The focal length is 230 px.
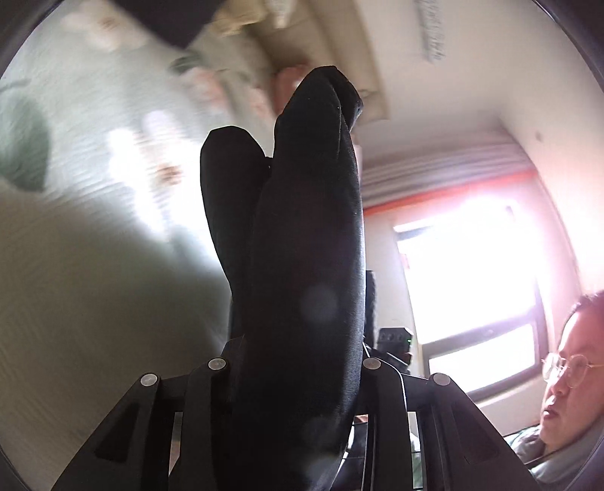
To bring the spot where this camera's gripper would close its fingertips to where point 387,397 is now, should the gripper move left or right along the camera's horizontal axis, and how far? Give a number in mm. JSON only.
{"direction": "right", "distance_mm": 28}

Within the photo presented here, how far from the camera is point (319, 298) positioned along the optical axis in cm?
8.0

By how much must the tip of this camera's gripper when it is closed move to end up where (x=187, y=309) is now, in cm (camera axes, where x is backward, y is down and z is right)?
(-11.5, 2.5, -12.7)

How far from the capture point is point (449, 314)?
1415mm

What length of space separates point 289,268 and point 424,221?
1.87 meters

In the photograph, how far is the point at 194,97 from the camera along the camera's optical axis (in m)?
0.33

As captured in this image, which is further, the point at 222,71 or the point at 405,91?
the point at 405,91

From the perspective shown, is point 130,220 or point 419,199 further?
point 419,199

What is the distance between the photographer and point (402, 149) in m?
1.74

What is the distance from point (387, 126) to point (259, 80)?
1.25m

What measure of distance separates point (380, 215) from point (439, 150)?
34.56 inches

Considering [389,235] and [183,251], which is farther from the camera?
[389,235]

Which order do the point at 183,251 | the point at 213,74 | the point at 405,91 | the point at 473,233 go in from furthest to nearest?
1. the point at 473,233
2. the point at 405,91
3. the point at 213,74
4. the point at 183,251

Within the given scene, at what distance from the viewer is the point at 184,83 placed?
297mm

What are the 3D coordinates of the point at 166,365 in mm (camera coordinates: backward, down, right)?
(-191, 109, -133)

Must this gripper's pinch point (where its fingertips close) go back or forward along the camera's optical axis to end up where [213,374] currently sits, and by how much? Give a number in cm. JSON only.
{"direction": "back", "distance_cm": 5.4}

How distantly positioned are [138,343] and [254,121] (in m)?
0.64

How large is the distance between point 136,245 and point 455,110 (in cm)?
218.9

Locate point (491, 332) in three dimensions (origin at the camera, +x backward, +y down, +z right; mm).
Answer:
(-1235, 561, 1468)

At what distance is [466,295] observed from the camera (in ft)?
4.59

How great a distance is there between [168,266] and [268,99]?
0.83m

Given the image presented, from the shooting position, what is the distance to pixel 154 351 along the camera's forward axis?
18.4 cm

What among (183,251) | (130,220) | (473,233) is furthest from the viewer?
(473,233)

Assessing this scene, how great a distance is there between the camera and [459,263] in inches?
58.10

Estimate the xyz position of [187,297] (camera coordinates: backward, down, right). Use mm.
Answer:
(-251, 46, -129)

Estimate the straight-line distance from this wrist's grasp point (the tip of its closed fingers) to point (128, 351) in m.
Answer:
0.16

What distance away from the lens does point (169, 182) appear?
0.841 feet
